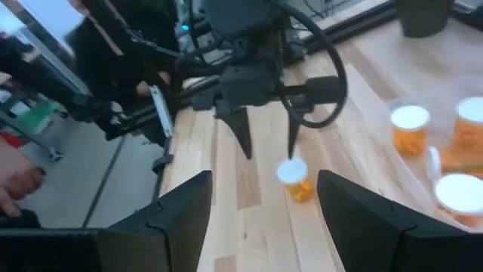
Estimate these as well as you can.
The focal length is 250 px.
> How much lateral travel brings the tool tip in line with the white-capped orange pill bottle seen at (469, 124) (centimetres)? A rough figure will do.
Looks like 27 cm right.
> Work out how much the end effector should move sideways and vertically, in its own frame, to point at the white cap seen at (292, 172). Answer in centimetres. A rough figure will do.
Move the gripper 6 cm right and 12 cm down.
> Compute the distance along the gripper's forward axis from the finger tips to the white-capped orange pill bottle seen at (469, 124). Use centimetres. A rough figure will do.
19 cm along the approach axis.
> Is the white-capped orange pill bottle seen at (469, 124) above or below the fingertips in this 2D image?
In the 2D image, the white-capped orange pill bottle seen at (469, 124) is above the fingertips.
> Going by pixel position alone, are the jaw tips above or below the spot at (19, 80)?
The jaw tips appear below the spot at (19, 80) in the picture.
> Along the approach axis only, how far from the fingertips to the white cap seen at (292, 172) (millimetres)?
Something like 221 mm.
